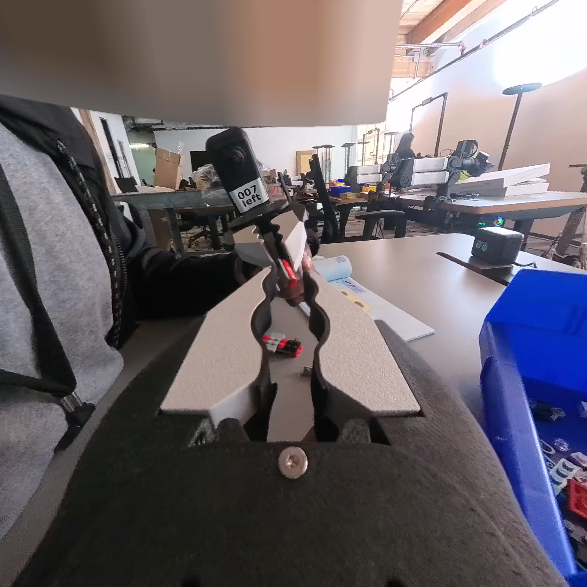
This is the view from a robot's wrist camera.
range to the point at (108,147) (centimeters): 492.7
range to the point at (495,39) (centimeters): 348.9
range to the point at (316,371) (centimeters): 7.5
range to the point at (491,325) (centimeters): 22.9
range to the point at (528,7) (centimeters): 312.6
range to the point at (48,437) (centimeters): 16.9
